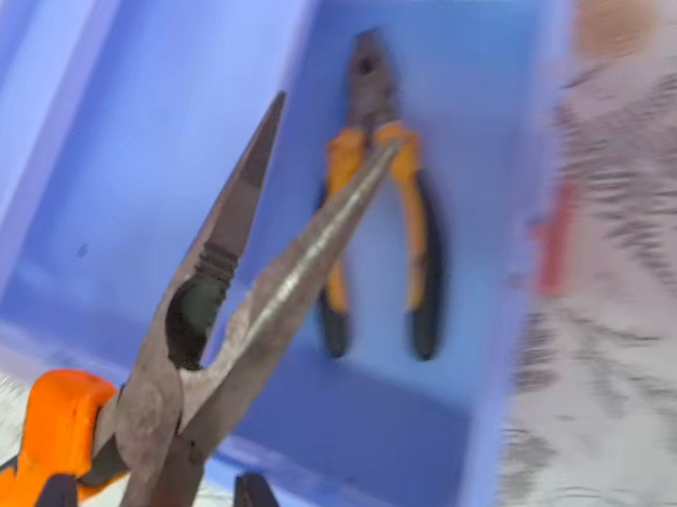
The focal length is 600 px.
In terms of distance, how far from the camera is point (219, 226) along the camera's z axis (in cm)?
10.5

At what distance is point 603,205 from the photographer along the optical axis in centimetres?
31.2

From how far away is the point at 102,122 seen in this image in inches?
11.03

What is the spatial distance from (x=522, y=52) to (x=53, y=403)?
300 mm

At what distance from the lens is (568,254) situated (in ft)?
1.010

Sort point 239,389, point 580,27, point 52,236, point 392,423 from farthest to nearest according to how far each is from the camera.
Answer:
1. point 580,27
2. point 392,423
3. point 52,236
4. point 239,389

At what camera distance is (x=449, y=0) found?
35.5cm

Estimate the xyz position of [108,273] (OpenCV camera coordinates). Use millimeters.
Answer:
(-103, 10, 255)

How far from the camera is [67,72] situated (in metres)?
0.227

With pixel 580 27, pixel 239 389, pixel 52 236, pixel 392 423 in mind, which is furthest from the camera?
pixel 580 27

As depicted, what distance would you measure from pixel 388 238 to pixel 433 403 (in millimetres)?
73

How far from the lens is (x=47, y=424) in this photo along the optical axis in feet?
0.350

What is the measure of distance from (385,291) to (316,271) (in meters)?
0.220

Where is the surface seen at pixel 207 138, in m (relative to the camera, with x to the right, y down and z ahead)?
(-0.060, -0.049, 0.267)

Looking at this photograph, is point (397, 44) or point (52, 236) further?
point (397, 44)

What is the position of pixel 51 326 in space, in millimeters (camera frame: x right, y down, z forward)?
(-128, 33, 251)

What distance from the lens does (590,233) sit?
0.309 metres

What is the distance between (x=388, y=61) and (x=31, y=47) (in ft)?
0.620

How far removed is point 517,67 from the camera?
0.337 m

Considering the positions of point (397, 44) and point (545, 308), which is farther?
point (397, 44)

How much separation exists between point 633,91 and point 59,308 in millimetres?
283

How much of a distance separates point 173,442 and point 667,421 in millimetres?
242
